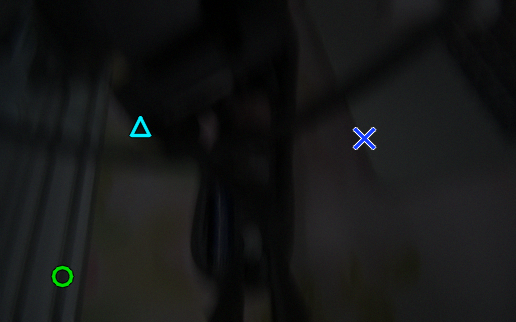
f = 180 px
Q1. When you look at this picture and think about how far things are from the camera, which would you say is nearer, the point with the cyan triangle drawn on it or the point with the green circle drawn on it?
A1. the point with the cyan triangle drawn on it

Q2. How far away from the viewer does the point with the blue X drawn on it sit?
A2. 13.4cm

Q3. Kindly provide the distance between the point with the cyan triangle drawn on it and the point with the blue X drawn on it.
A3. 14.0cm

